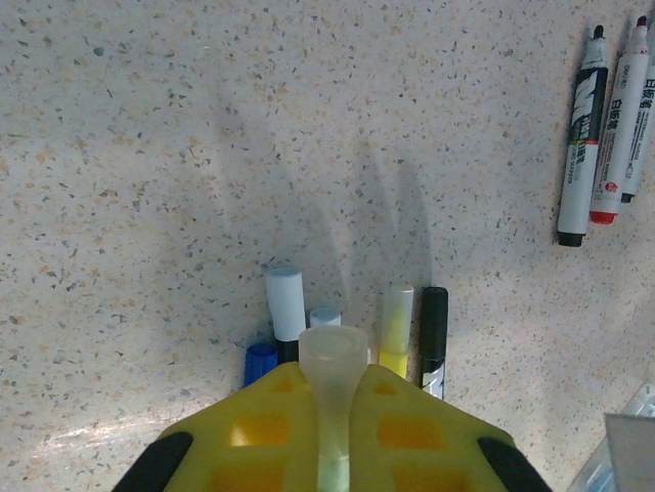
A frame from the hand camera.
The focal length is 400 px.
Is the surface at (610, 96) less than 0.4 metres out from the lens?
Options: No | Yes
Yes

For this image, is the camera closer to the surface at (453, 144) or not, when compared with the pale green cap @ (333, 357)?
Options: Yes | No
No

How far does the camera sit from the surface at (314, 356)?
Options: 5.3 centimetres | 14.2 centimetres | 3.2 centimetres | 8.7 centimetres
8.7 centimetres

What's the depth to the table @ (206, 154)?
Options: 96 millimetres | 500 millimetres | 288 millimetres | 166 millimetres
166 millimetres

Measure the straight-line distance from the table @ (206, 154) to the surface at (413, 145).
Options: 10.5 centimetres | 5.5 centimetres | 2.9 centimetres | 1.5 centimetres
10.5 centimetres

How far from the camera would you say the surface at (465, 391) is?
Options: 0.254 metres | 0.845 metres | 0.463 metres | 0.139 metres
0.254 metres

